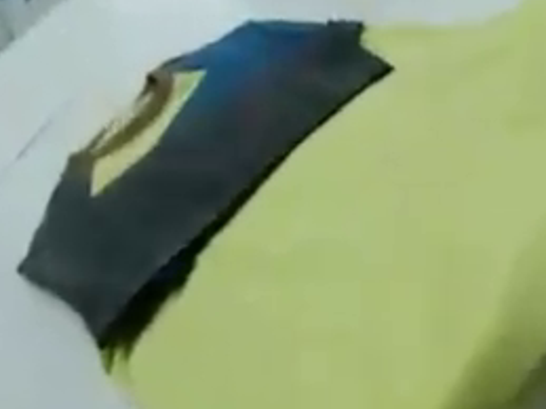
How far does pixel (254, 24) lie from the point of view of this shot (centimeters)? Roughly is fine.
45 centimeters.
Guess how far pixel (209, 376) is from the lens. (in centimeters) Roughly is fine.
22 centimeters.
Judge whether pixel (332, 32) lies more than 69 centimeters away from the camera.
No.
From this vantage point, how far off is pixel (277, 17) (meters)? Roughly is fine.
0.47 meters.
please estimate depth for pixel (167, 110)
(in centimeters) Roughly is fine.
39 centimeters.
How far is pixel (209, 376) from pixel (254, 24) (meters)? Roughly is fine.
0.36 meters.
